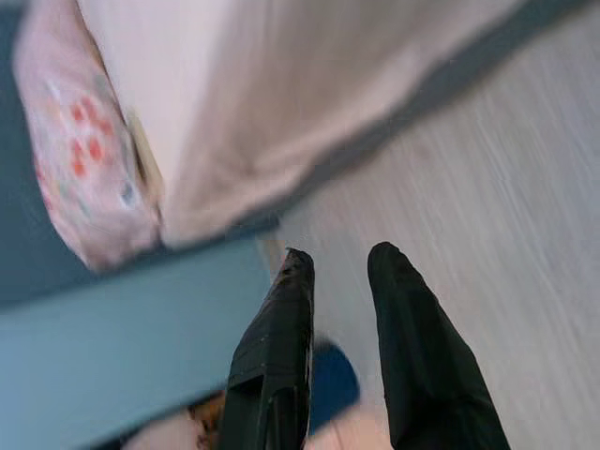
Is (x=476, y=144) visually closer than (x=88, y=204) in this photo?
Yes

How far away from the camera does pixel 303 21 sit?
28.8cm

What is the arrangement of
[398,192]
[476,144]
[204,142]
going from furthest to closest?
[398,192], [476,144], [204,142]

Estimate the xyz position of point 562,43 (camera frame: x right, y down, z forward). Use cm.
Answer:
(31.8, -22.4, 46.9)

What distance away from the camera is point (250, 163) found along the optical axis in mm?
564

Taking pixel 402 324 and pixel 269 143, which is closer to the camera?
pixel 402 324

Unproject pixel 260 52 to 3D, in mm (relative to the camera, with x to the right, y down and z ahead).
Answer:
(-36, -142, 313)

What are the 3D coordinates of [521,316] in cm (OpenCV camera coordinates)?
(34.1, 14.3, 59.8)

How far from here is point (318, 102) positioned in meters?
0.428

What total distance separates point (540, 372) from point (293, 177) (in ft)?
1.584

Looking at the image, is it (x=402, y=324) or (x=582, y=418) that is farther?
(x=582, y=418)

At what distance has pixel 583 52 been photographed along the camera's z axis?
1.490 feet

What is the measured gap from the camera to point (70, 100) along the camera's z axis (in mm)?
867

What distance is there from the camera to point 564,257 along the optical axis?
52.9cm

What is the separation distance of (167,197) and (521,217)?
1.890 feet

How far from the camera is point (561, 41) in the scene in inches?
18.48

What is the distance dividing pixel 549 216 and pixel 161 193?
0.618 m

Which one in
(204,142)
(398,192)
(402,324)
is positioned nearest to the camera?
(402,324)

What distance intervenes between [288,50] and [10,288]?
1.046 metres

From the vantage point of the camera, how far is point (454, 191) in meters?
0.666

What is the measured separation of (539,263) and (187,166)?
526 mm

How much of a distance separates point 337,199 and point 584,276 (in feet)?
1.906

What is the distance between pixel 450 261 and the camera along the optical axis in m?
0.704
